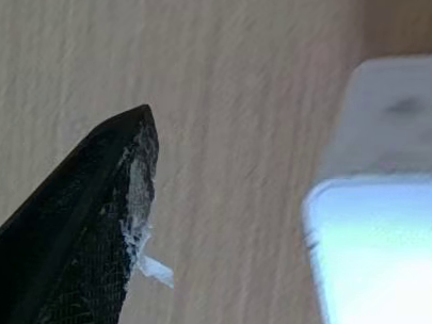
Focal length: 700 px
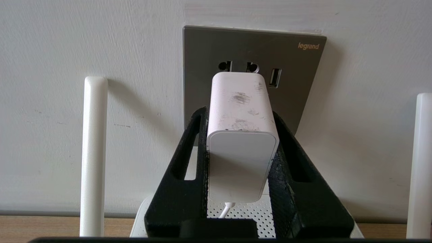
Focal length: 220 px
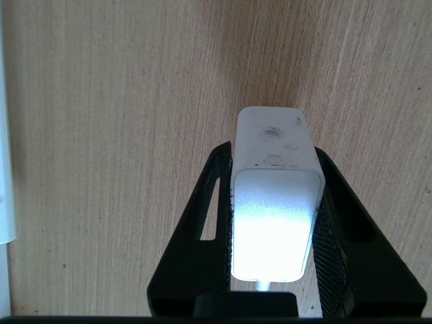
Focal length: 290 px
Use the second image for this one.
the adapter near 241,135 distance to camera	9 centimetres
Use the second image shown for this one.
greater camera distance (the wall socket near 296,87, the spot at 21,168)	the spot at 21,168
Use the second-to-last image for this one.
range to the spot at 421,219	16 centimetres
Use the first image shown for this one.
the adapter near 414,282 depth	12 centimetres
